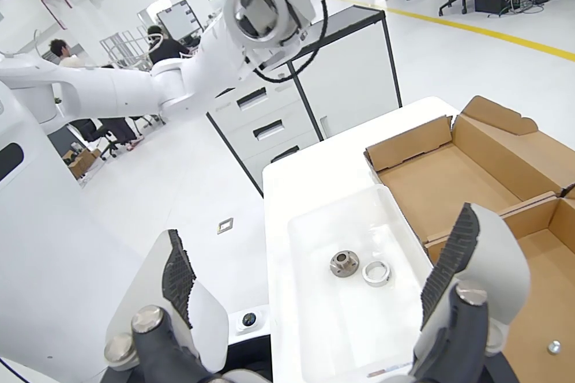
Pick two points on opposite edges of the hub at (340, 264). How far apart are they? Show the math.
Real span ≈ 5.5 cm
Edges: (330, 267), (358, 260)
Apparent span = √((358 − 330)² + (267 − 260)²) = 29 px
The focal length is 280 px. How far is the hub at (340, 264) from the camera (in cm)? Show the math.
Depth = focal length × real span / apparent span = 280 × 5.5 / 29 = 53.1 cm
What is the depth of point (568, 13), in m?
2.356
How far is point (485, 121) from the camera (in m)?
0.657
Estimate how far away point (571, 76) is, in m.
1.749
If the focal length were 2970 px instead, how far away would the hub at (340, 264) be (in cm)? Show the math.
Depth = focal length × real span / apparent span = 2970 × 5.5 / 29 = 563.3 cm
